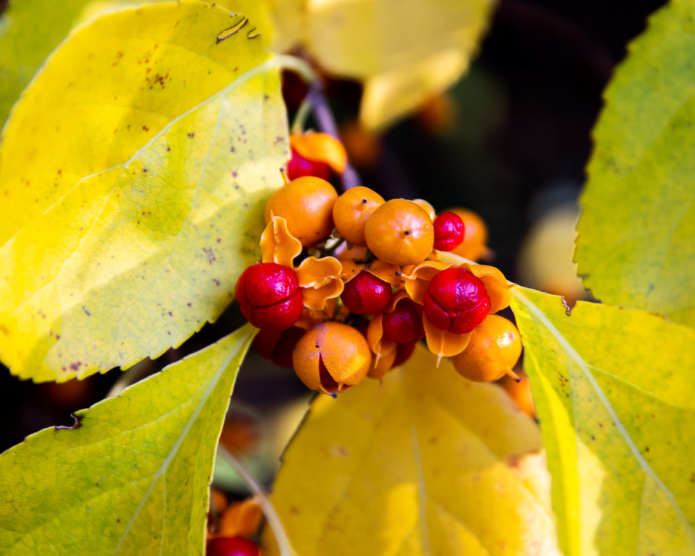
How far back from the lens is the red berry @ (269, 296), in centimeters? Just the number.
9.1
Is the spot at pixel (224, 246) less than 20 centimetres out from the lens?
Yes
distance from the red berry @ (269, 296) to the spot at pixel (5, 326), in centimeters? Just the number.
2.8
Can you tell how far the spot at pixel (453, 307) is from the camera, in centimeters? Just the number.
8.9
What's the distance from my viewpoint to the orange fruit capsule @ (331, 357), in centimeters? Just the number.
9.2
